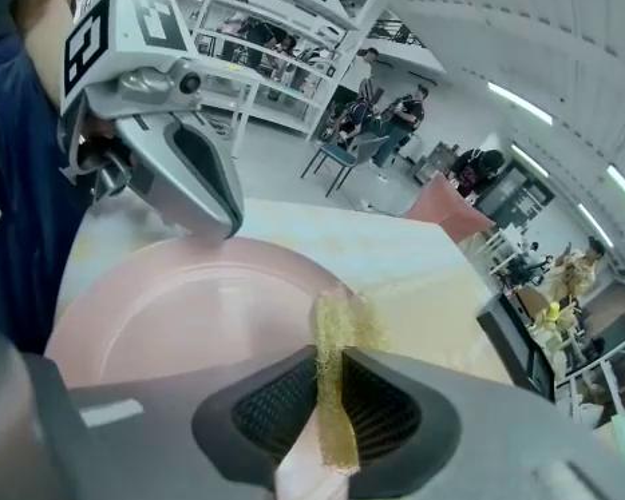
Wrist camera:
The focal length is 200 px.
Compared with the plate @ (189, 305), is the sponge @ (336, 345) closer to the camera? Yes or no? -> Yes.
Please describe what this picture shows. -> The picture shows a wide-angle view of a gripper holding a yellowish, rough-textured item beside a pink plate on a table, with a second gripper nearby and several people in a large workspace behind.
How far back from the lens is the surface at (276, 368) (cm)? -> Roughly 8.0 cm.
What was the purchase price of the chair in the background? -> The price of the chair cannot be determined from the photo.
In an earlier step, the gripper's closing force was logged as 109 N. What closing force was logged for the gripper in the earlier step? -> The logged closing force was 109 N.
